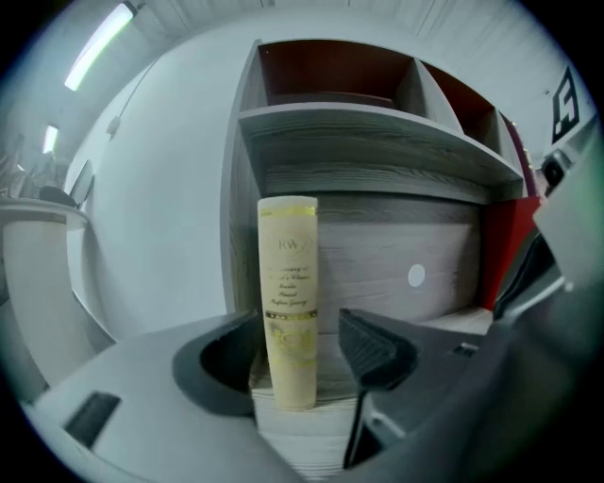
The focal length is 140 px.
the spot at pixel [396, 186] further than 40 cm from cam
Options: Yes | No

No

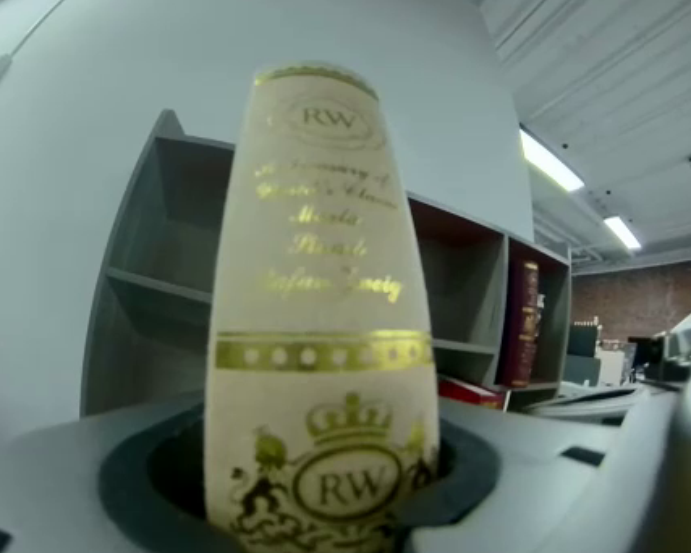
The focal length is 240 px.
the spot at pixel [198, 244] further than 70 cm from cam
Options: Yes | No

No

